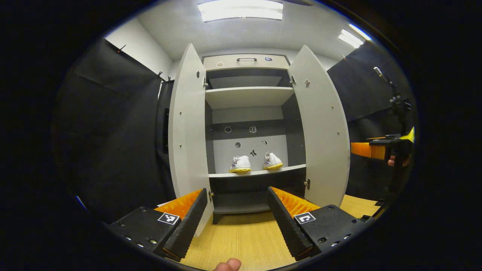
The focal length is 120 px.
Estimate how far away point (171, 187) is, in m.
0.95
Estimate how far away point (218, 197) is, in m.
0.65
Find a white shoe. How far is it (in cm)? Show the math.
Pixel: (240, 166)
Edges: (231, 164), (250, 163)
Size in the image = sqrt((250 - 231)**2 + (164 - 163)**2) = 19 px
Physical size ~ 8.1 cm
Depth = focal length * physical size / size in the image = 120 * 8.1 / 19 = 51.2 cm
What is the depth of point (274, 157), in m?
0.48
